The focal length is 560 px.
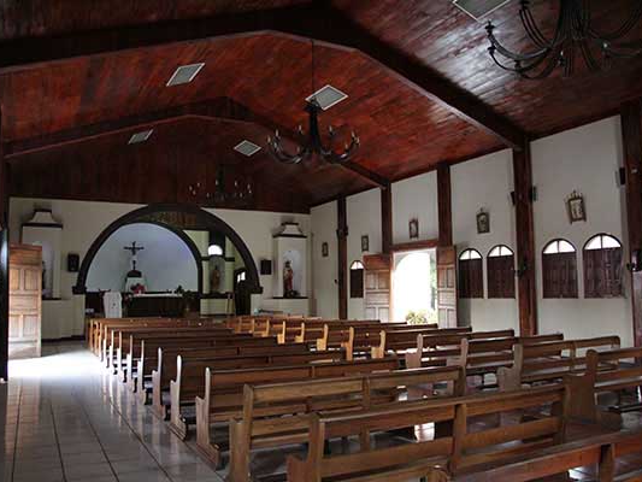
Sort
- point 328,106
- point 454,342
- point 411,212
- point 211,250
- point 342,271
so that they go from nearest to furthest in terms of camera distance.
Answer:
point 454,342 → point 328,106 → point 411,212 → point 342,271 → point 211,250

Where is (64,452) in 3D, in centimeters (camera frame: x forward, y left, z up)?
(389, 181, -149)

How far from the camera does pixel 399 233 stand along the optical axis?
491 inches

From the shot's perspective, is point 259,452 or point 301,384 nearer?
point 301,384

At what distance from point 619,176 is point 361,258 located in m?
6.56

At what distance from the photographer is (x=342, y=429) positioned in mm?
2108

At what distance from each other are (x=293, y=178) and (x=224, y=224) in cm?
224

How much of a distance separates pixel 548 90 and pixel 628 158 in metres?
1.42

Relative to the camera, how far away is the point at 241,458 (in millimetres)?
2942

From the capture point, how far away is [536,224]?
30.0ft

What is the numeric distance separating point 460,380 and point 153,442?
2.28m

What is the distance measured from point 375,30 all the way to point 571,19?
14.0 ft

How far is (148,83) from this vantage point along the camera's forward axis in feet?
28.8

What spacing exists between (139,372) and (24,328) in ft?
15.4

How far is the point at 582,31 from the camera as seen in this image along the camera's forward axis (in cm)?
404

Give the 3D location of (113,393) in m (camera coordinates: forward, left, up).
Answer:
(6.13, 2.29, -1.69)

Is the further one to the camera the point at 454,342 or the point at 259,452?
the point at 454,342

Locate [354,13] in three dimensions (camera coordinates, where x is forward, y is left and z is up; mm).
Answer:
(7674, -461, 3112)

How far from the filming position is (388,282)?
12259 mm

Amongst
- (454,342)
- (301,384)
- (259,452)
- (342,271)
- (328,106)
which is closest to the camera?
(301,384)

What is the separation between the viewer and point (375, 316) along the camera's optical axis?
41.6 ft

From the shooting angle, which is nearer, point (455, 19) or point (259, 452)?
point (259, 452)

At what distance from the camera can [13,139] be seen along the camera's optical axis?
974 centimetres
